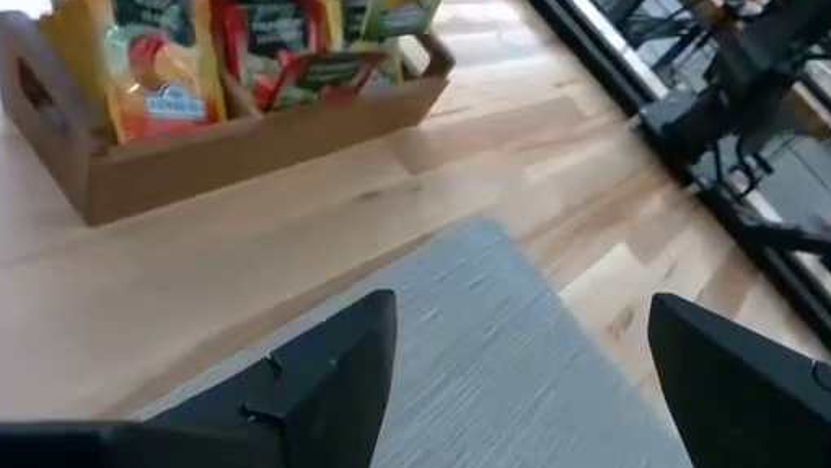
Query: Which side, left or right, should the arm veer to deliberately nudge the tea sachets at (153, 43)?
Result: left
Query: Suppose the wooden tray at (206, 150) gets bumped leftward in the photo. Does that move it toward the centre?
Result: no
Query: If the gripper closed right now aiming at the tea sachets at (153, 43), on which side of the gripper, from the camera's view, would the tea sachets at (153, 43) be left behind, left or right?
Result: left
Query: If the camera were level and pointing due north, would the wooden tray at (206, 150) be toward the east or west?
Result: west
